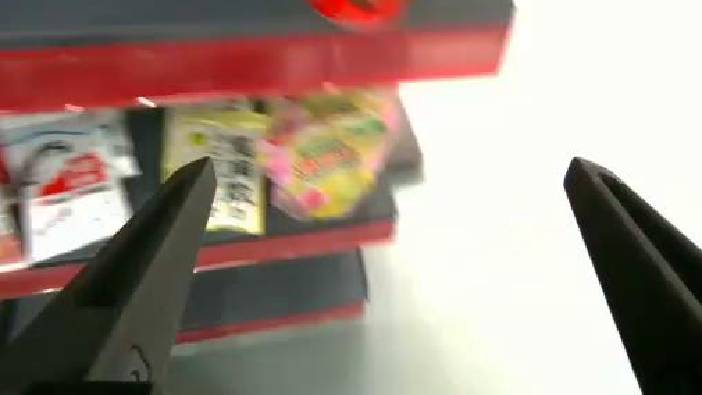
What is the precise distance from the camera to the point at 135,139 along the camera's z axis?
708mm

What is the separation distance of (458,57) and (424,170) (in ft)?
3.35

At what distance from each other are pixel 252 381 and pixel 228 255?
51.3 cm

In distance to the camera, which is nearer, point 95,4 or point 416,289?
point 95,4

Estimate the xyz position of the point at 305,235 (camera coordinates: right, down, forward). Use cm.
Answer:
(-6.6, 5.8, 68.8)

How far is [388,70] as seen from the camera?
320 mm

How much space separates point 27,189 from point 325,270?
621mm

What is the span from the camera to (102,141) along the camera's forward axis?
0.65 metres

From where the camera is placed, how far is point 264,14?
291mm

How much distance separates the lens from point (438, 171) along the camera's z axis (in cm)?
133.9

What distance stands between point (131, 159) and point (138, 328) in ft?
2.15

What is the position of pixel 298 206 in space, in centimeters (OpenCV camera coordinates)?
(-7.2, 1.3, 64.7)

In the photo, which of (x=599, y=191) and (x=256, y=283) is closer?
(x=599, y=191)

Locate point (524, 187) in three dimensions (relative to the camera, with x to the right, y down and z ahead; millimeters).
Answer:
(505, -29, 1316)

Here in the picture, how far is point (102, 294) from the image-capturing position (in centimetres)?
8.5

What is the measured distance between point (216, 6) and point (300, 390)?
0.97 meters

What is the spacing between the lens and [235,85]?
0.30 meters

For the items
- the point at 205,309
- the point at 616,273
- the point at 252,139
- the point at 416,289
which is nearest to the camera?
the point at 616,273

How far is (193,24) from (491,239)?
1.17 m

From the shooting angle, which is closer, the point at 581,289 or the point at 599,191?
the point at 599,191

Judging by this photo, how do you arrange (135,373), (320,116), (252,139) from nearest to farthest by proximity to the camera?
(135,373) < (320,116) < (252,139)

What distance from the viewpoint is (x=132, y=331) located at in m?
0.08

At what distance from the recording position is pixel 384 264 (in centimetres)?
123.9
